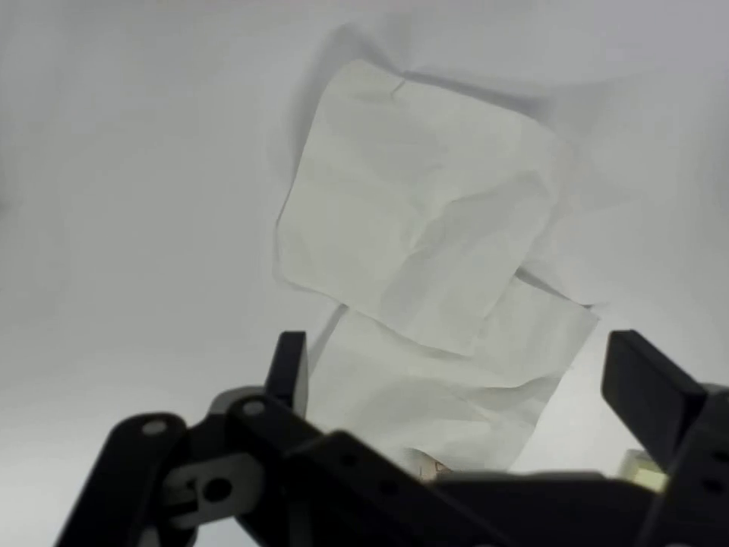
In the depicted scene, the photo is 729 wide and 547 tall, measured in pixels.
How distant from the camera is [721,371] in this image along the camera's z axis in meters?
0.293

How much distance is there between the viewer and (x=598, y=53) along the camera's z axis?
9.75 inches

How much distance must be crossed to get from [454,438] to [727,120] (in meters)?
0.203

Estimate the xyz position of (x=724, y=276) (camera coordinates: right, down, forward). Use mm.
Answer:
(176, 1, 277)

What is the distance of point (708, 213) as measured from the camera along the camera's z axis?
26.7 cm

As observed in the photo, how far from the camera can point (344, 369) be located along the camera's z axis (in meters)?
0.306

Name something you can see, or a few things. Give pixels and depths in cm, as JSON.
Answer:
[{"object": "paper towel", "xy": [411, 212], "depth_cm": 27.4}]

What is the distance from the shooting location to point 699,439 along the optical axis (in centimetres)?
9.7

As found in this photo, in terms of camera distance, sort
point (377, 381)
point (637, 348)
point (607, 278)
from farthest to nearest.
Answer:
point (377, 381) → point (607, 278) → point (637, 348)

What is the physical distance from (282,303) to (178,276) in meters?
0.058

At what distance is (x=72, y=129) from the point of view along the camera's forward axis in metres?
0.276

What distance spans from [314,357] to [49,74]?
7.64 inches

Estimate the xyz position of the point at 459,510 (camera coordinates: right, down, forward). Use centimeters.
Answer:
(1.3, 3.3, 7.8)

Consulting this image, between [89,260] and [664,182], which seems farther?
[89,260]

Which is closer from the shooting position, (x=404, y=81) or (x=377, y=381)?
(x=404, y=81)

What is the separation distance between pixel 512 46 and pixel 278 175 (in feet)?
0.405

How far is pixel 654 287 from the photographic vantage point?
0.281 metres

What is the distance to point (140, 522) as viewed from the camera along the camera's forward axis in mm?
83
